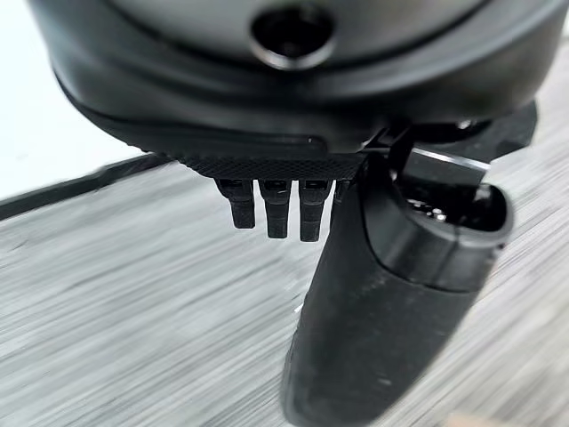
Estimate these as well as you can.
Could you estimate how far the spot at (244, 170) is from the camera? Measure in mm. Answer in JSON.
Answer: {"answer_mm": 94}
Is the spot at (90, 211) more than 1000 mm from where the picture was taken? Answer in JSON.
Answer: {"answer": false}
I need the actual distance from the spot at (132, 117) to the spot at (90, 211), not the on-screen one. Measure in mm. Answer in JSON.
Answer: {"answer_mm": 594}
How much is the distance from the spot at (244, 170) to the spot at (221, 120)? Measure in mm. Answer in JSON.
Answer: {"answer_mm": 41}
Give the depth of the spot at (132, 117) relative to the camera. Measure in mm. Answer in JSON.
Answer: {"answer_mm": 56}
Please report the distance between the lens and the spot at (460, 254). Measure in mm. Answer in JSON.
Answer: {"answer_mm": 53}
